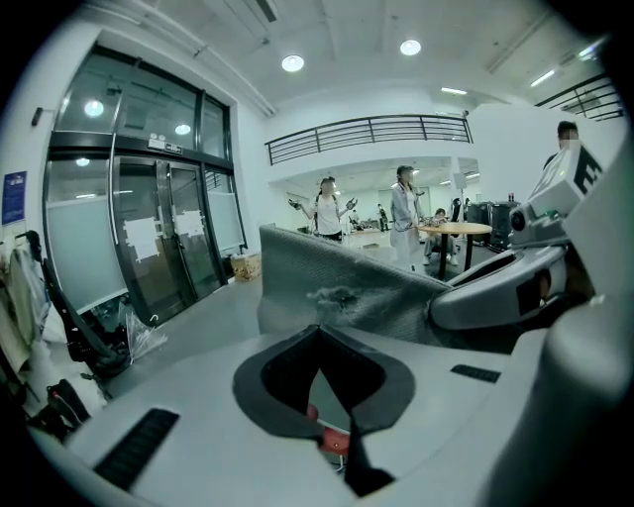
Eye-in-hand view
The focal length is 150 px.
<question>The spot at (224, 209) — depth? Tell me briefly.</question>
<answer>2.9m.</answer>
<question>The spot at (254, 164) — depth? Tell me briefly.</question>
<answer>3.5m.</answer>
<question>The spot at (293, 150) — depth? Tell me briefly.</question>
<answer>3.9m.</answer>
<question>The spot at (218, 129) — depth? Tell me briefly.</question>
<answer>2.7m.</answer>
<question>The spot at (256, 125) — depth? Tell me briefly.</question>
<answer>3.5m.</answer>
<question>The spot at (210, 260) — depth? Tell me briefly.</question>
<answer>2.5m.</answer>
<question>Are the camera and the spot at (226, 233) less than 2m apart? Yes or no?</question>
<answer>no</answer>
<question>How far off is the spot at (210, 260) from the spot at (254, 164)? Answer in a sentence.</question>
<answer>The distance is about 2.7m.</answer>
